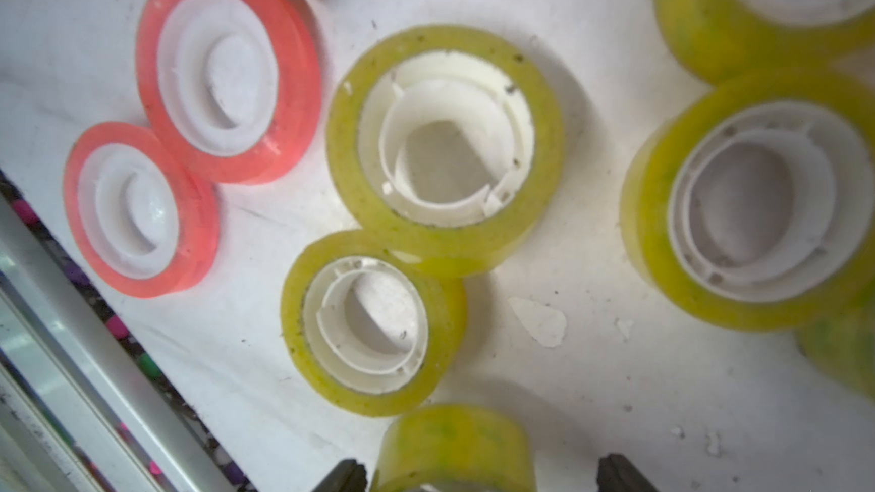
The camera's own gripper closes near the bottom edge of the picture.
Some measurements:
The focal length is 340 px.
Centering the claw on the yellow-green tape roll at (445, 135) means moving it one centimetre left and eight centimetres up.
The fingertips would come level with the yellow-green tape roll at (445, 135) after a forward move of four centimetres.
